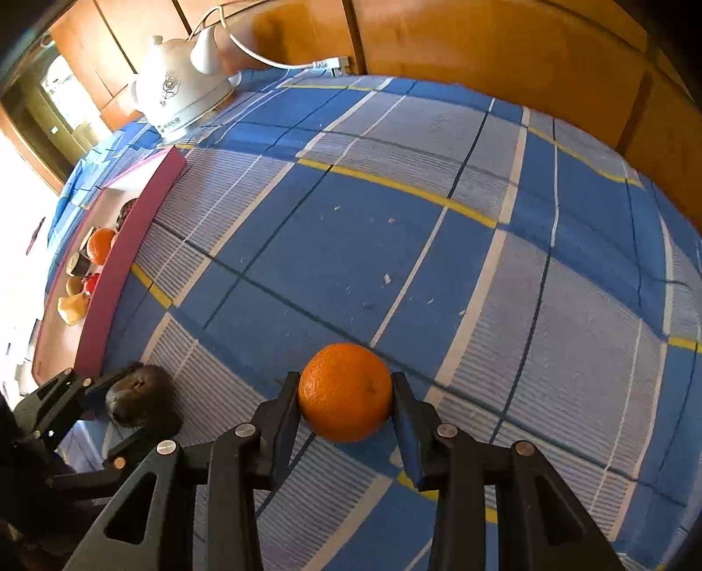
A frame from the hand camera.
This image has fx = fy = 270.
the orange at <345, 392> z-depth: 9.5 cm
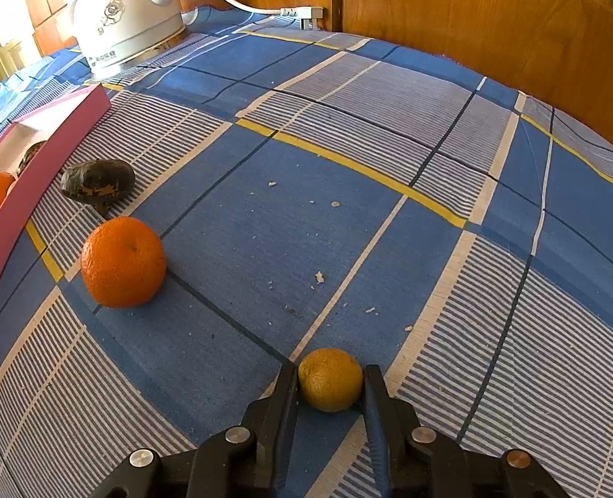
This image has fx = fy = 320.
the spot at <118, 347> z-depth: 12.6 cm
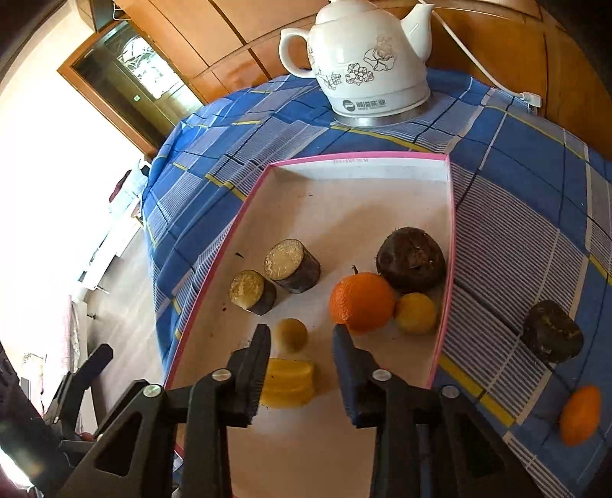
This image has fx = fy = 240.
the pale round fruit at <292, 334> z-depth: 15.8 cm
